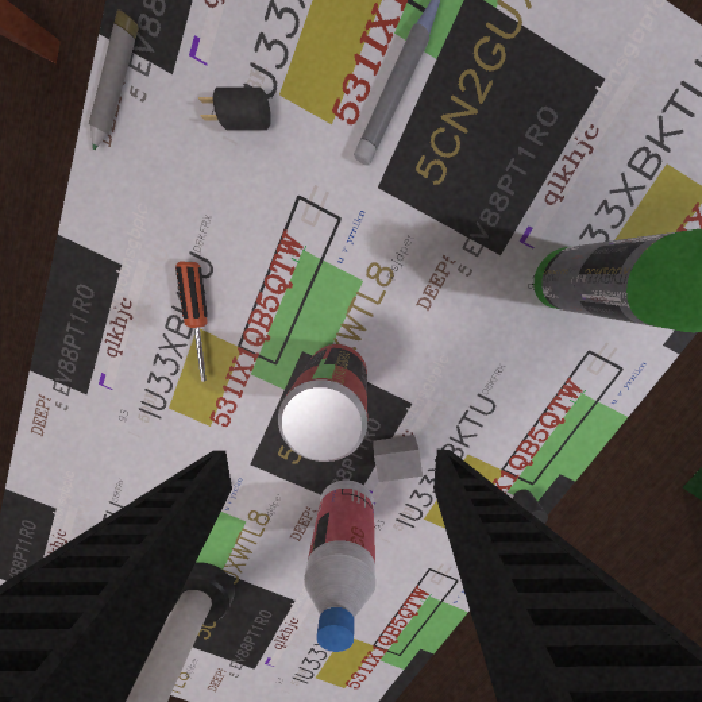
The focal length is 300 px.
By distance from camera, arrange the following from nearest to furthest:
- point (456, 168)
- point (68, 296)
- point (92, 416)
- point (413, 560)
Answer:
point (456, 168) < point (68, 296) < point (92, 416) < point (413, 560)

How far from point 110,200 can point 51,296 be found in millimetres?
125

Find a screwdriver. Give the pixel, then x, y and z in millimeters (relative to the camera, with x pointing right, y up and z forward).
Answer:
(193, 303), at (-154, 47, 300)

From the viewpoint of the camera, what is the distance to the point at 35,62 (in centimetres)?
104.6

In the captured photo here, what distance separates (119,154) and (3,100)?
1.431m

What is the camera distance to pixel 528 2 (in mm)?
243

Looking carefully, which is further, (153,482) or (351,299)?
(153,482)

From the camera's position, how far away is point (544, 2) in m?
0.242

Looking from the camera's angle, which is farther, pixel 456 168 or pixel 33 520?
pixel 33 520

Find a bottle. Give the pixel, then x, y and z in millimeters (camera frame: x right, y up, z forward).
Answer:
(342, 562), at (-7, -190, 265)

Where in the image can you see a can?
(327, 405)

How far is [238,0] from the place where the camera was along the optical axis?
0.256 metres

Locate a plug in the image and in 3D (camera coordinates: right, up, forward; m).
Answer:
[239,108], at (-0.091, 0.200, 0.251)

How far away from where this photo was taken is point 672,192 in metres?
0.270

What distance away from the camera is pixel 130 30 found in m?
0.257

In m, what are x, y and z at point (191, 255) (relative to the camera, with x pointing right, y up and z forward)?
(-0.162, 0.097, 0.310)

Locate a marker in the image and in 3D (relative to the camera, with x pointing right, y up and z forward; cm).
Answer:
(397, 81), at (4.0, 22.4, 24.8)

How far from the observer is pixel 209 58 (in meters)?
0.267

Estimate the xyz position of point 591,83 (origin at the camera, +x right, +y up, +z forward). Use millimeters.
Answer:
(211, 233, 254)

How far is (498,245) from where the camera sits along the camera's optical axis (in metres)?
0.290

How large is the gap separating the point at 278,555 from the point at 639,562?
2.015 metres

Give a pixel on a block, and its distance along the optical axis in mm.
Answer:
(397, 458), 322 mm

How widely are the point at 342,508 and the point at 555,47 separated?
1.551 ft
